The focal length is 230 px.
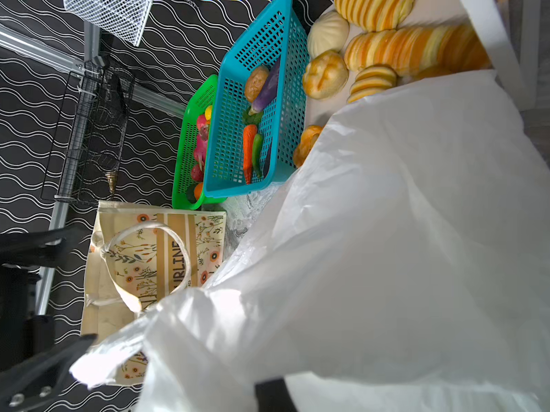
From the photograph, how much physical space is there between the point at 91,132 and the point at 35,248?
0.583m

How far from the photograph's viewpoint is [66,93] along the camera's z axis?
598mm

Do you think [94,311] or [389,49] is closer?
[389,49]

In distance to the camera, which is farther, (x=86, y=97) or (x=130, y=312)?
(x=86, y=97)

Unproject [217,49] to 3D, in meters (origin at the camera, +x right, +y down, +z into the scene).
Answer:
(-0.148, -0.375, 0.567)

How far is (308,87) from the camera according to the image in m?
0.413

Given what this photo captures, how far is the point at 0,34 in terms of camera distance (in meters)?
0.497

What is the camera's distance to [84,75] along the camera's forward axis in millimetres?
604

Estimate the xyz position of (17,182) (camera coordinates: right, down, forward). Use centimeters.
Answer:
(-66.1, -5.6, 52.5)

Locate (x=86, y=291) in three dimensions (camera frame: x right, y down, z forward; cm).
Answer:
(-43.1, 18.2, 48.8)

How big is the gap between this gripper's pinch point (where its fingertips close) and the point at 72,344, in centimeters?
17.3

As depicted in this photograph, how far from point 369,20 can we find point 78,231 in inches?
18.27

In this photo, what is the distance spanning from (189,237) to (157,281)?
0.122 metres

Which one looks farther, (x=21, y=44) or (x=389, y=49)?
(x=21, y=44)

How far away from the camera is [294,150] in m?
0.422

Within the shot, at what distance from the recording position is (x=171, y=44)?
0.557 meters

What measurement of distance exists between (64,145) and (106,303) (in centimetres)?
44.0

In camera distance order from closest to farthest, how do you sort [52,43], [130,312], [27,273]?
[27,273] → [130,312] → [52,43]

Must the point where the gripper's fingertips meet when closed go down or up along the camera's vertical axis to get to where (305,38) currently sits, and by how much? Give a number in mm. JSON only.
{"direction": "up", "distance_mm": 357}

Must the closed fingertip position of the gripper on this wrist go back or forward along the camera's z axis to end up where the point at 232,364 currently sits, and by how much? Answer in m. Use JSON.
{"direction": "back", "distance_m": 0.023}

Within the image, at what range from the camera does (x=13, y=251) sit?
190mm

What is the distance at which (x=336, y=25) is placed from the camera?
40.3 cm

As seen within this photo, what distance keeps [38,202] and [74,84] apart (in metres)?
0.334

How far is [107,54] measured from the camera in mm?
553

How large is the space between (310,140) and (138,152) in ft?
2.037

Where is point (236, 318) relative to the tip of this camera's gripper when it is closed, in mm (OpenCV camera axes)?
(-8, 2, 14)

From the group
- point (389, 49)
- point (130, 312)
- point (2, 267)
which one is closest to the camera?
point (2, 267)
